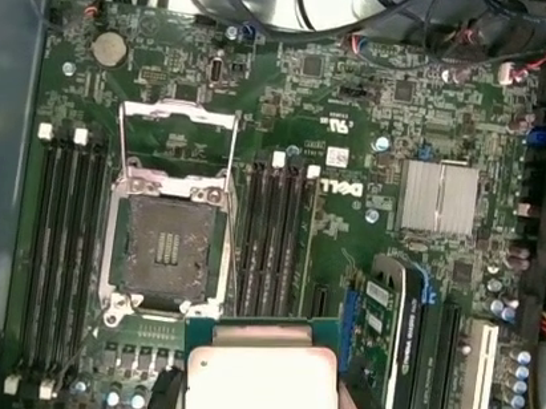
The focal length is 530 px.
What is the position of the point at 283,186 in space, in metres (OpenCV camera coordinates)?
(0.006, -0.011, 0.319)

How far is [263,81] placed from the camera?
320 mm

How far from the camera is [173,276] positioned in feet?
1.042

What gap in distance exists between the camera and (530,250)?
33.6cm

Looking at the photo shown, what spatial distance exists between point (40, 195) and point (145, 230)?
6.6 centimetres

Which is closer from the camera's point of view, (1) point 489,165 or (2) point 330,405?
(2) point 330,405

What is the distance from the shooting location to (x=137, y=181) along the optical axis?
0.308 m

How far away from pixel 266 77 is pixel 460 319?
18.8 centimetres

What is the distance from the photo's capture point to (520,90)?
1.109 ft

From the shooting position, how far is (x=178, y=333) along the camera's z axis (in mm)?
322

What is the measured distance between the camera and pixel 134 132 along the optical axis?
1.025 ft

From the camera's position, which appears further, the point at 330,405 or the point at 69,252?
the point at 69,252

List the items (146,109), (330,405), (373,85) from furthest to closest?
(373,85)
(146,109)
(330,405)

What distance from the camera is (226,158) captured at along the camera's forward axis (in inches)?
12.58

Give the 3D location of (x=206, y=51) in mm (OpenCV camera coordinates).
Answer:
(-41, -94, 315)

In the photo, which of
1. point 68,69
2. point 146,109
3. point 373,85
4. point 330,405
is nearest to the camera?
point 330,405

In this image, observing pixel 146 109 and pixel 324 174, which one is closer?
pixel 146 109

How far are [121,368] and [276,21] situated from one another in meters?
0.237

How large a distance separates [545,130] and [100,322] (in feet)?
0.970

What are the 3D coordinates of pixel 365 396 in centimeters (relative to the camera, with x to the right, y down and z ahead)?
(2.3, 4.8, 13.7)

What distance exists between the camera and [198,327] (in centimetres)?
15.3

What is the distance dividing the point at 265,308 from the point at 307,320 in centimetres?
16.7
